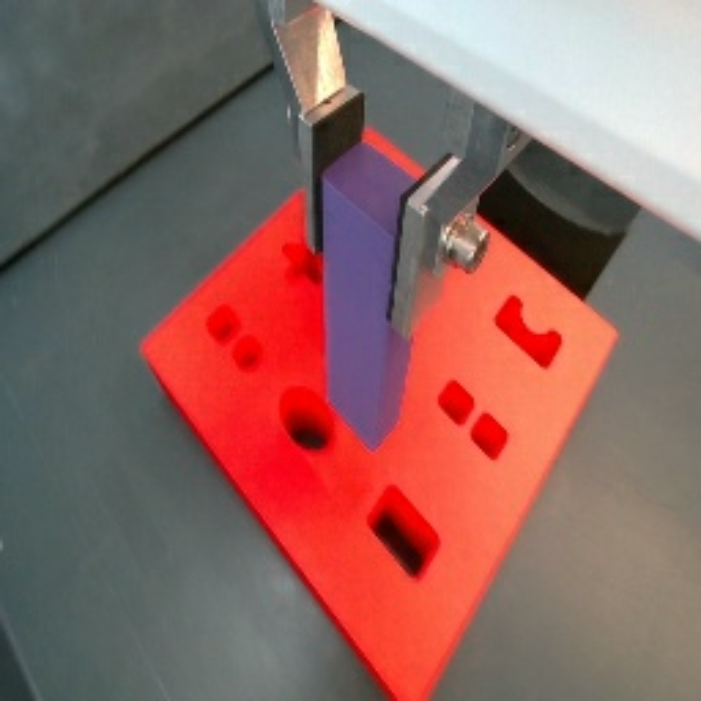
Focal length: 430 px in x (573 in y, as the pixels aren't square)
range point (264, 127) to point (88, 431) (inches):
10.6
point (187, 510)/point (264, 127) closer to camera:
point (187, 510)
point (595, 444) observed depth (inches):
12.1
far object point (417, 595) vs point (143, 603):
point (143, 603)
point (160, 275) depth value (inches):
14.2
